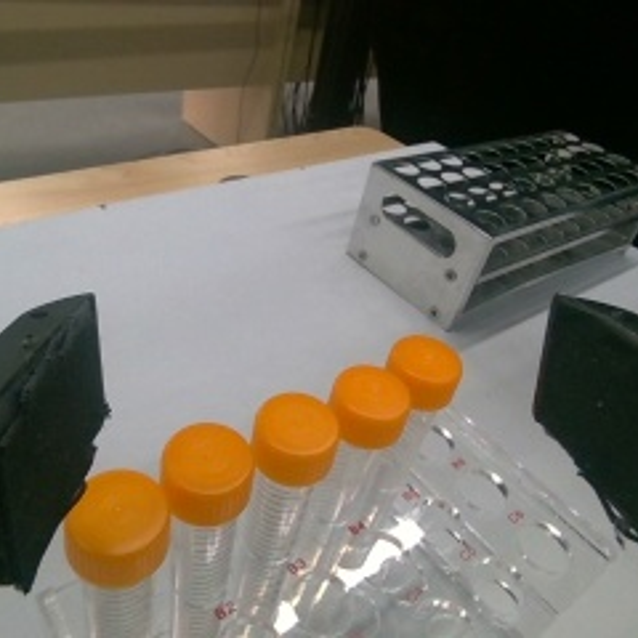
- need width of the cap seen at 296,439
Give it in cm.
- 2.0 cm
- Is the metal rack seen at 506,216 or the cap seen at 296,439 the nearer one?
A. the cap
B. the metal rack
- A
